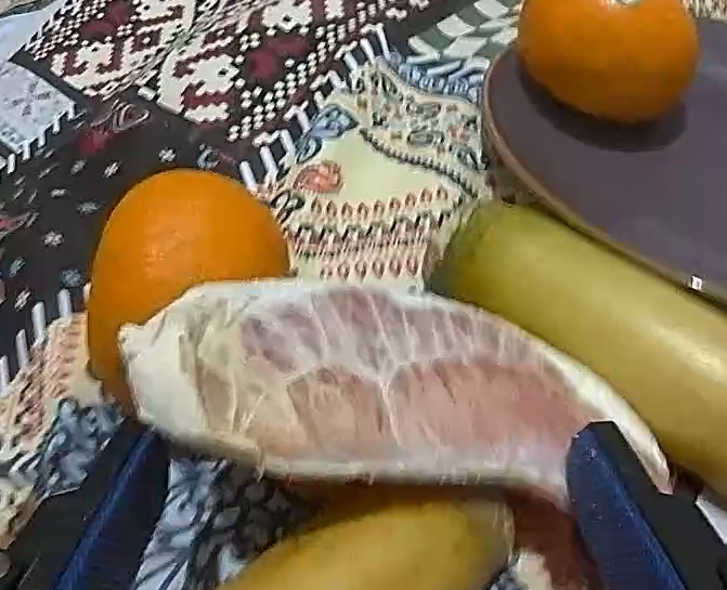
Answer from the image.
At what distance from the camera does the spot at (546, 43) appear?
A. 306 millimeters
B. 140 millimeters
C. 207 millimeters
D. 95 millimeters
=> C
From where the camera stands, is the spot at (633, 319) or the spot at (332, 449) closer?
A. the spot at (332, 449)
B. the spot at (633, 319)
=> A
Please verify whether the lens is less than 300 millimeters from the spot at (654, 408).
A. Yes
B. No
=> A
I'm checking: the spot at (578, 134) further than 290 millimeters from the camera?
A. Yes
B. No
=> B
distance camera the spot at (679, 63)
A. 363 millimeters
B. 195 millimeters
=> B
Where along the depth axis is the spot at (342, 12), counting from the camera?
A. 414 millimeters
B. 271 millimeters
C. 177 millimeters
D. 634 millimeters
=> B
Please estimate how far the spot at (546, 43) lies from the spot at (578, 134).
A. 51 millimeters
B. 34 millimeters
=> B
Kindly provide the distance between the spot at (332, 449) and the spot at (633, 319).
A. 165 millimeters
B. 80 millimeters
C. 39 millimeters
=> B
